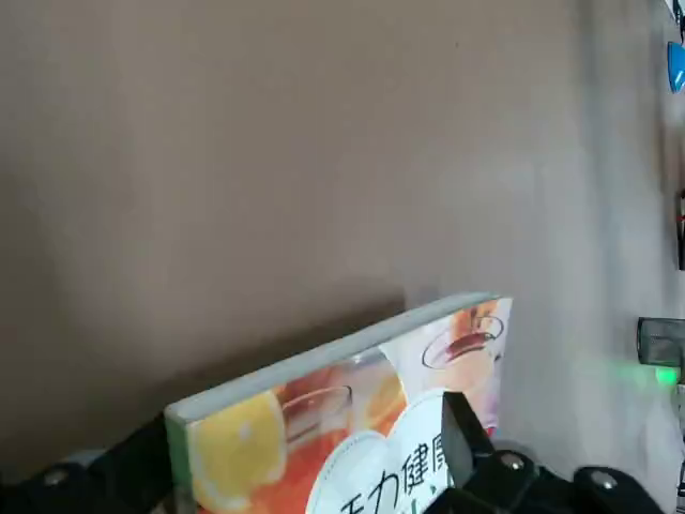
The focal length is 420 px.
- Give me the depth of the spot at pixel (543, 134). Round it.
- 0.40 m
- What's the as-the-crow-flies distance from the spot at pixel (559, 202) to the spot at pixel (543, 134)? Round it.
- 0.07 m
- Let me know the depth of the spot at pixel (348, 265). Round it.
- 0.20 m
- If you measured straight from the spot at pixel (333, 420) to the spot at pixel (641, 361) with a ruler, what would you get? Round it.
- 0.75 m
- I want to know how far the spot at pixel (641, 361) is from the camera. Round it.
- 0.69 m
